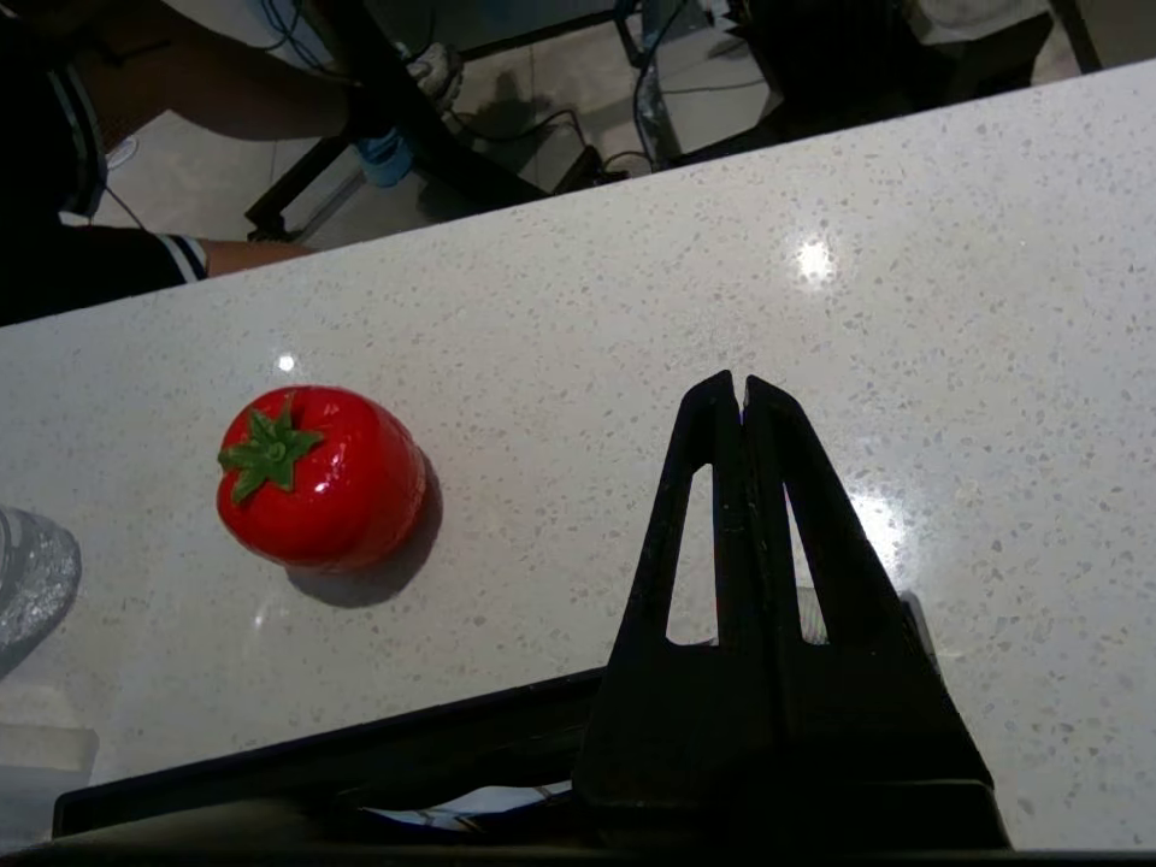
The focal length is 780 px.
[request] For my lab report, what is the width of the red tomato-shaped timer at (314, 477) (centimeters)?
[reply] About 7.5 cm.
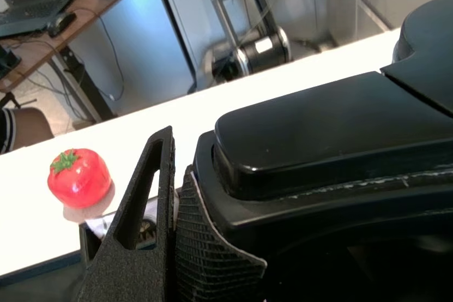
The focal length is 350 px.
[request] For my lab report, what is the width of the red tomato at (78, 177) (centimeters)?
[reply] About 8.1 cm.
